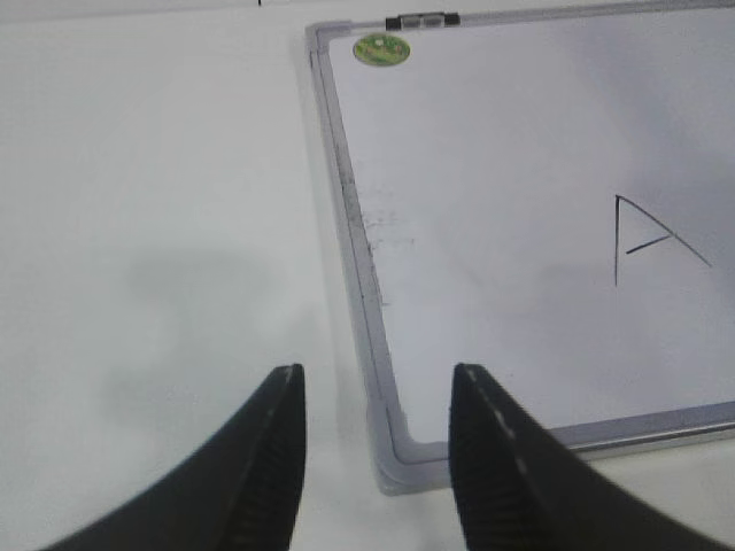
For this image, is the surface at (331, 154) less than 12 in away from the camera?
No.
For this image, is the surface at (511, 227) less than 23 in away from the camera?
Yes.
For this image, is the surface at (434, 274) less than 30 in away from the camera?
Yes.
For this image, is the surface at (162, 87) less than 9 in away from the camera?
No.
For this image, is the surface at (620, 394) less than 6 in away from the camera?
No.
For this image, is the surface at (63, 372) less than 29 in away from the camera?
Yes.
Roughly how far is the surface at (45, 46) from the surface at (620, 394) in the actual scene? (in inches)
23
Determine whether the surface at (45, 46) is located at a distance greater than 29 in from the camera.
No.
